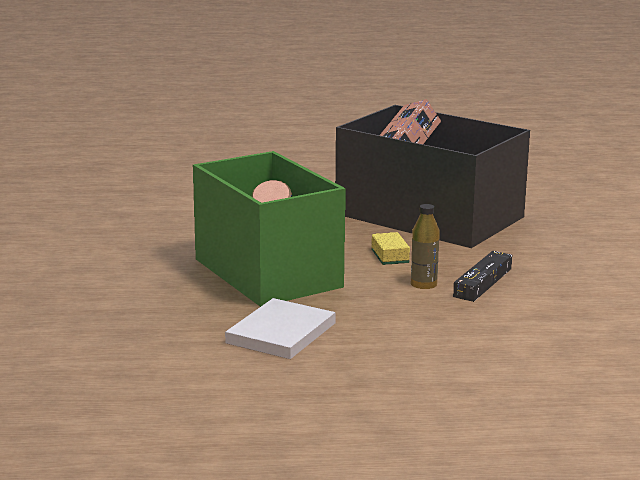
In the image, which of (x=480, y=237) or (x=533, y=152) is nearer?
(x=480, y=237)

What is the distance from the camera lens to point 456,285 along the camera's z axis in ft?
8.548

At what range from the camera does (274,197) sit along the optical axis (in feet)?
8.771

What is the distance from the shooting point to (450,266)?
2776 mm

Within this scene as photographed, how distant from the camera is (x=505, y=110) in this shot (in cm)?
399.3

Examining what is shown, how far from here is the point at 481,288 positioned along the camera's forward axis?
2.621m

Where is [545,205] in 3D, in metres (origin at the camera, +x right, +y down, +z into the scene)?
(0.563, -0.086, 3.156)

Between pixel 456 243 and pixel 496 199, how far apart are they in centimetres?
14.3

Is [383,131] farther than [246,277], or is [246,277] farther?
[383,131]

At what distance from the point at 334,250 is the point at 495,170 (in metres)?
0.495

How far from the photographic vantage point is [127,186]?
128.72 inches

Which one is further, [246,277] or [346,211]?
[346,211]

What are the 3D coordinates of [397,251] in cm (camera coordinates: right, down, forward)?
(17.0, 2.5, 277.7)

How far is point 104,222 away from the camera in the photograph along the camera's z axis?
9.904 ft

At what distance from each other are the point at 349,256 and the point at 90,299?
59.1cm

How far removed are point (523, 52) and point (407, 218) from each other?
2.007 m

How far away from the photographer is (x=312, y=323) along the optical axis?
2.435m
